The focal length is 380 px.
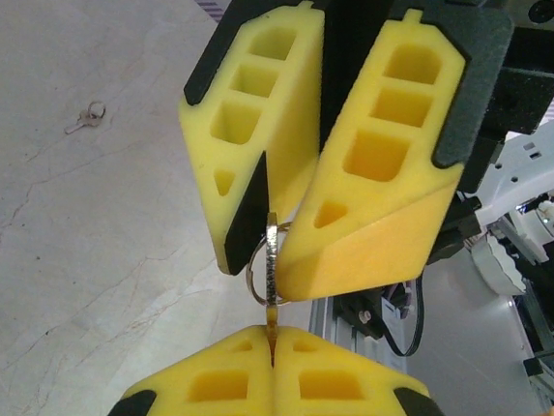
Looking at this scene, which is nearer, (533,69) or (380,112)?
(380,112)

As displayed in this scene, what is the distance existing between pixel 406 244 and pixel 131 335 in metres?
0.208

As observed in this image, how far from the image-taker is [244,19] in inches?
3.80

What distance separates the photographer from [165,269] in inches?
10.83

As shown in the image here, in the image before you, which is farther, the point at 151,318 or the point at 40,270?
the point at 151,318

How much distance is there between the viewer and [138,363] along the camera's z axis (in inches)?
8.99

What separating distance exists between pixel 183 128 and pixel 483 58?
2.57 inches

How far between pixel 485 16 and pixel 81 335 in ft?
0.769

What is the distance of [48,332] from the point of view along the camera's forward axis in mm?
203

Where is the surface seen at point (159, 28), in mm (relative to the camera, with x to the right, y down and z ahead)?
(-136, -207, 431)

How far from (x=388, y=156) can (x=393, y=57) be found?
23 millimetres

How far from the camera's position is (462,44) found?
79mm

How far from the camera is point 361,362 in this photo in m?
0.072

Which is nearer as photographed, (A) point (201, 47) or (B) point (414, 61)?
(B) point (414, 61)

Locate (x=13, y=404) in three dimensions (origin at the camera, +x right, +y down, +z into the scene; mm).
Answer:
(-126, 94, 178)

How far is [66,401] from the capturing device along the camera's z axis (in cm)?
19.3

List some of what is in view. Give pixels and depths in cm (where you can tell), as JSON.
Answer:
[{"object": "small brass key", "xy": [272, 262], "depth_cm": 8.0}, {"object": "ring", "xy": [88, 117]}]

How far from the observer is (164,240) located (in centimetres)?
28.8
